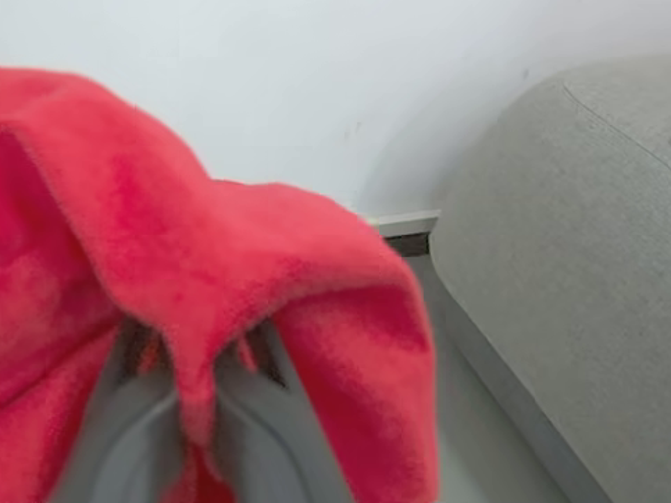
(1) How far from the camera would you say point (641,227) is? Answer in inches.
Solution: 21.8 inches
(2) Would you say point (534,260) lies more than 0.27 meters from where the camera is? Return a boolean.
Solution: true
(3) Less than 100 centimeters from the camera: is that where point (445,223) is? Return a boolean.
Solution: true
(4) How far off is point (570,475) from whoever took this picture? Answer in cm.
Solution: 64.6 centimeters
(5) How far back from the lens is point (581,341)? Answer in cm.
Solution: 59.5 centimeters
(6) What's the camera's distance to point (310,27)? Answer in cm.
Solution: 64.0 centimeters
